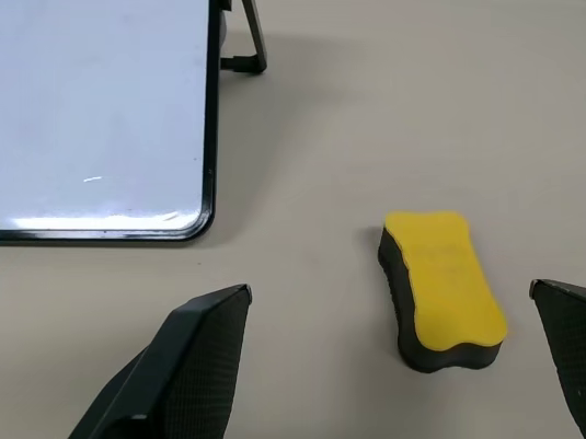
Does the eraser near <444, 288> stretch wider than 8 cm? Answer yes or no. No
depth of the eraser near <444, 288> 162 mm
